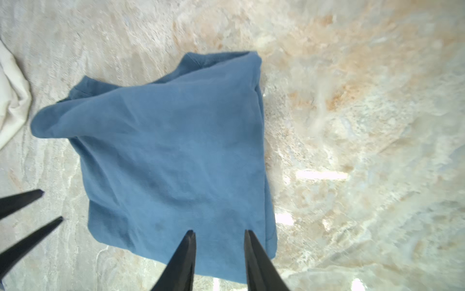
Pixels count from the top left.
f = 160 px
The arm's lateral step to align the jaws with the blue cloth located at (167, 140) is 6.1 centimetres left.
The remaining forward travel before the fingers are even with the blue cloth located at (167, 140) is 9.3 centimetres.
